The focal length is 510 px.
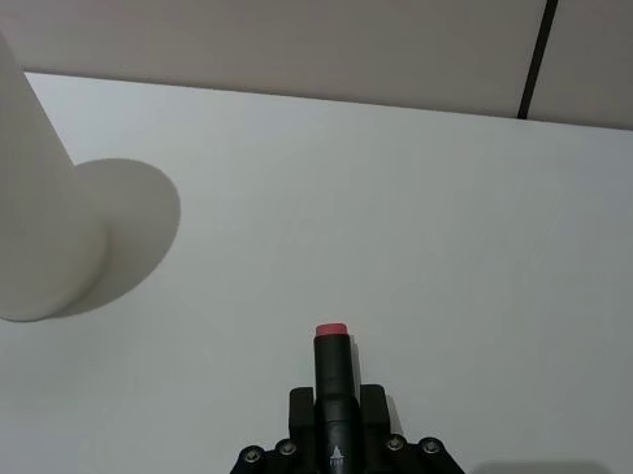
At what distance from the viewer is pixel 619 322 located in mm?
186

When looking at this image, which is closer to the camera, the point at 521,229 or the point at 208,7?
the point at 521,229

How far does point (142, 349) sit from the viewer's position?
0.687ft

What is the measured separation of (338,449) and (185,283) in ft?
0.345

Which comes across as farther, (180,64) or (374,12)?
(180,64)

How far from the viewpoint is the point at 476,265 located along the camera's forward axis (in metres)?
0.206

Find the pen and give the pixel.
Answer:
(333, 387)

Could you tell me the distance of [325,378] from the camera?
0.160 metres

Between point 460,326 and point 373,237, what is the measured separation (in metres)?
0.052

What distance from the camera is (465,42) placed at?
0.232 meters

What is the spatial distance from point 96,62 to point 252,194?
0.148 m

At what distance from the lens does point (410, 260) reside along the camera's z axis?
8.30 inches

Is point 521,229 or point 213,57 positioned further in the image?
point 213,57

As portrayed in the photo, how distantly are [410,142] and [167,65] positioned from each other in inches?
5.89

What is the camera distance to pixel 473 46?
23.2 centimetres

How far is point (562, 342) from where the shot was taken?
186 millimetres

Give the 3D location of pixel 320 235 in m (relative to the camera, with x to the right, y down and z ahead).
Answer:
(0.002, 0.000, 0.223)

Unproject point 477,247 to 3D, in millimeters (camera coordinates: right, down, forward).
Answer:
(66, 4, 209)
